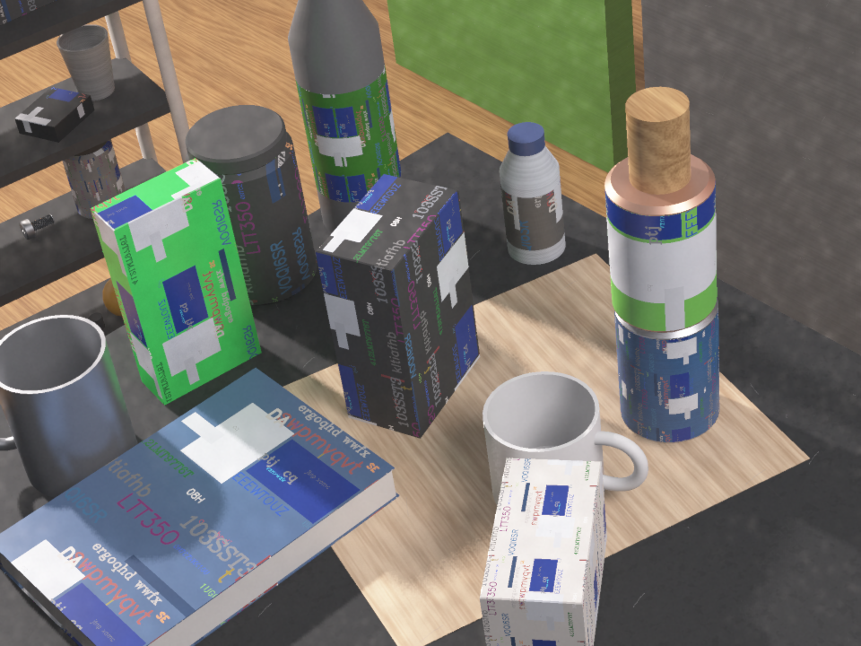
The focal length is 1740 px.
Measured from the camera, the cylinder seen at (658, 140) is 1.13 m away.
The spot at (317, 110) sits 1.45 m from the camera.
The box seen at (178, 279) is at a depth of 1.33 m.
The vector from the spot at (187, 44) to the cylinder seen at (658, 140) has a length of 2.48 m.
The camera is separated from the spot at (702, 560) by 1.20 m.
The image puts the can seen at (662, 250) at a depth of 1.16 m.
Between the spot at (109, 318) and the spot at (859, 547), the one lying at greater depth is the spot at (109, 318).
